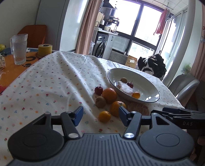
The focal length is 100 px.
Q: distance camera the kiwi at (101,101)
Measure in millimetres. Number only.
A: 225
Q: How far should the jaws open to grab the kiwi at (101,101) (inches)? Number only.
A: 1.0
